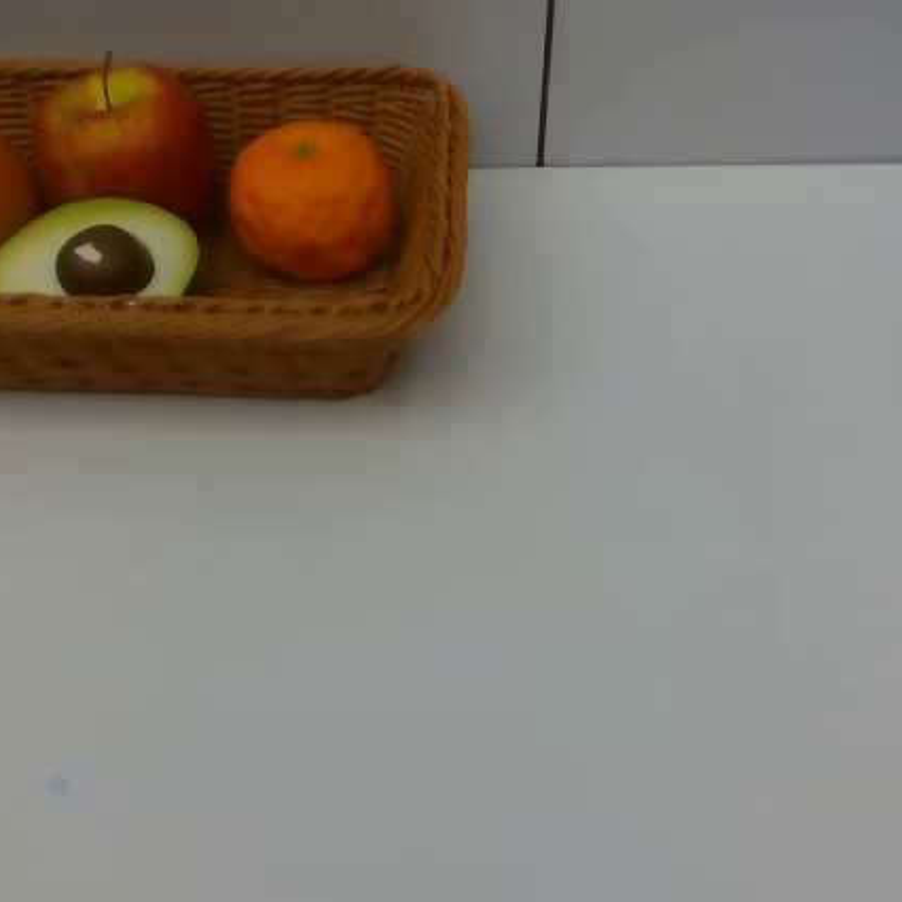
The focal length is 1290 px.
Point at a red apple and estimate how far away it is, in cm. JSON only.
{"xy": [119, 132], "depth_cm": 56.7}
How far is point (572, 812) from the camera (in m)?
0.431
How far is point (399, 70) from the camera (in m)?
0.632
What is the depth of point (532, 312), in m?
0.608
